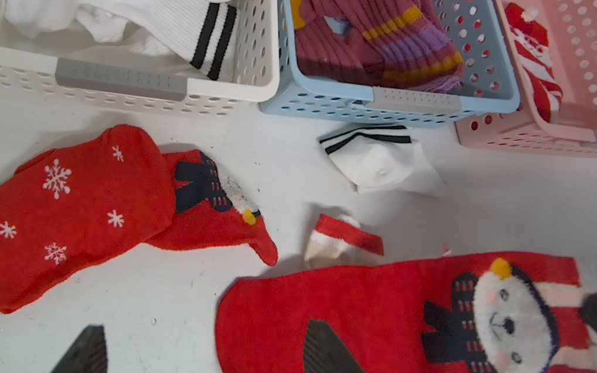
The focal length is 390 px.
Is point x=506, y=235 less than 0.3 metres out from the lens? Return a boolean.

false

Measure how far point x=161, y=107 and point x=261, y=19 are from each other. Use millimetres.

101 millimetres

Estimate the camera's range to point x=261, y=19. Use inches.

11.4 inches

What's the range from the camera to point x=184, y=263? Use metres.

0.298 metres

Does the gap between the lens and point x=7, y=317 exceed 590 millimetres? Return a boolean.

false

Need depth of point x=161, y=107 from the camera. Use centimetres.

28.6 centimetres

